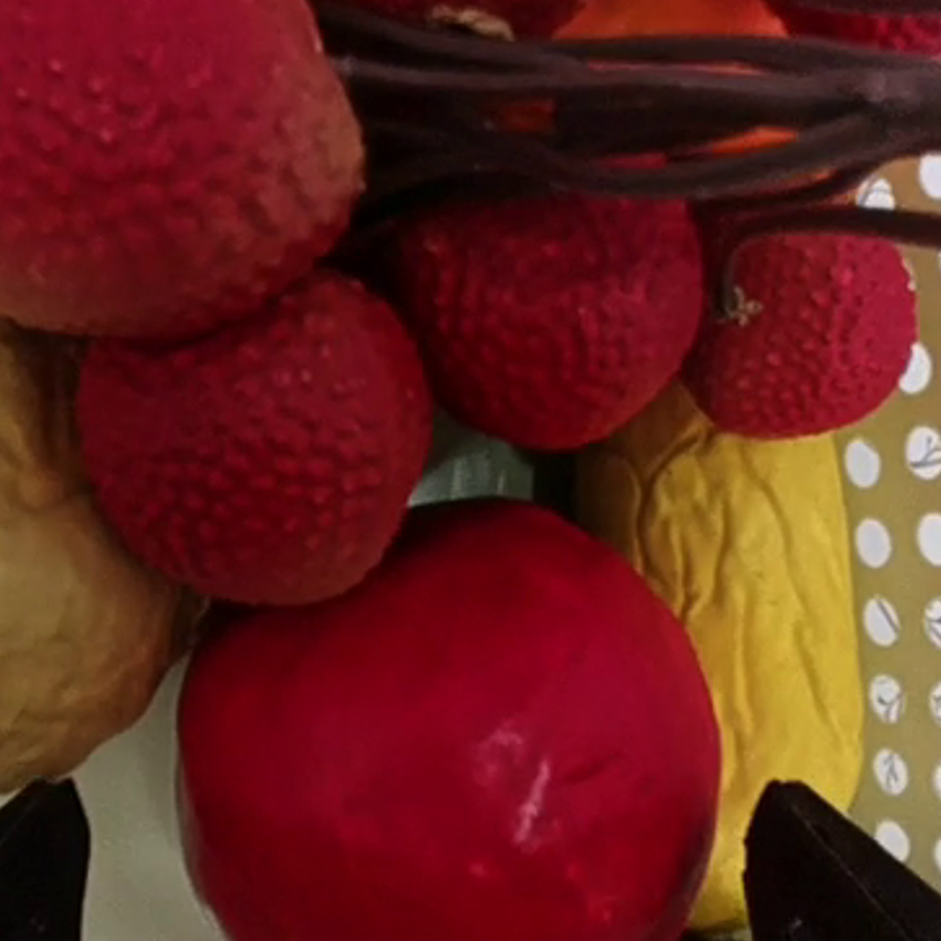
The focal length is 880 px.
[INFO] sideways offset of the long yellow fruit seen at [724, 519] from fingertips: 1.9 inches to the right
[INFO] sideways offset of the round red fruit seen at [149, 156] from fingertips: 0.8 inches to the left
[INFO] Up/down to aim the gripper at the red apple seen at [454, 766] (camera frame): up
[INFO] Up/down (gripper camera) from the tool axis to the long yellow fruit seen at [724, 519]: up
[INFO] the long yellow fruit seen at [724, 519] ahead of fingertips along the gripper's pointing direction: 1.9 inches
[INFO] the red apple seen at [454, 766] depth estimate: 3.4 inches
